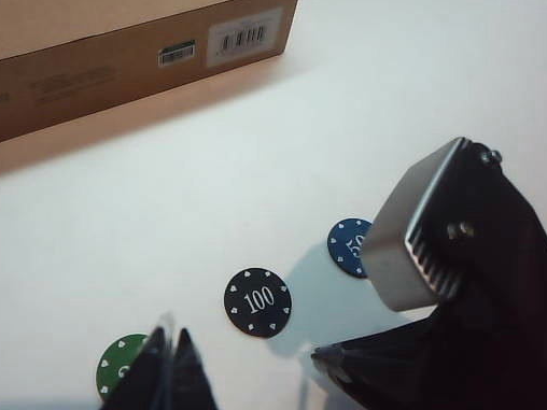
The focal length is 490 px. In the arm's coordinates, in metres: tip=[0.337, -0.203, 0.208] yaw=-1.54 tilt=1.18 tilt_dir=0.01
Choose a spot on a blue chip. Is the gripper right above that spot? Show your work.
Blue chip: pixel (348, 244)
Spot straight below the gripper: below the image
Offset right in the image ≈ 0.097 m
Offset up in the image ≈ 0.117 m
Image right, in the arm's axes = (cos(yaw), sin(yaw)) = (cos(-1.54), sin(-1.54)) = (0.031, -1.000)
Image up, in the arm's axes = (-sin(yaw), cos(yaw)) = (1.000, 0.031)
Move = offset right × image right + offset up × image up = 0.097 × (0.031, -1.000) + 0.117 × (1.000, 0.031) = (0.120, -0.093) m
Target = tip + move = (0.337, -0.203) + (0.120, -0.093) = (0.457, -0.296) m
Distance to move = √(0.120² + (-0.093)²) = 0.152 m
Lined up (within 0.02 m)? 0.152 ≥ 0.02, so no
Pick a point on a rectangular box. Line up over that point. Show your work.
Rectangular box: pixel (67, 43)
Spot straight below the gripper: below the image
Offset right in the image ≈ -0.078 m
Offset up in the image ≈ 0.200 m
Image right, in the arm's axes = (cos(yaw), sin(yaw)) = (cos(-1.54), sin(-1.54)) = (0.031, -1.000)
Image up, in the arm's axes = (-sin(yaw), cos(yaw)) = (1.000, 0.031)
Move = offset right × image right + offset up × image up = -0.078 × (0.031, -1.000) + 0.200 × (1.000, 0.031) = (0.198, 0.084) m
Target = tip + move = (0.337, -0.203) + (0.198, 0.084) = (0.535, -0.119) m
Distance to move = √(0.198² + 0.084²) = 0.215 m
Lined up to begin with (within 0.02 m)? 0.215 ≥ 0.02, so no
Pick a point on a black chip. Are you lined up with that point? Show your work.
Black chip: pixel (257, 302)
Spot straight below the gripper: below the image
Offset right in the image ≈ 0.039 m
Offset up in the image ≈ 0.078 m
Image right, in the arm's axes = (cos(yaw), sin(yaw)) = (cos(-1.54), sin(-1.54)) = (0.031, -1.000)
Image up, in the arm's axes = (-sin(yaw), cos(yaw)) = (1.000, 0.031)
Move = offset right × image right + offset up × image up = 0.039 × (0.031, -1.000) + 0.078 × (1.000, 0.031) = (0.079, -0.037) m
Target = tip + move = (0.337, -0.203) + (0.079, -0.037) = (0.416, -0.240) m
Distance to move = √(0.079² + (-0.037)²) = 0.087 m
Lined up (within 0.02 m)? 0.087 ≥ 0.02, so no
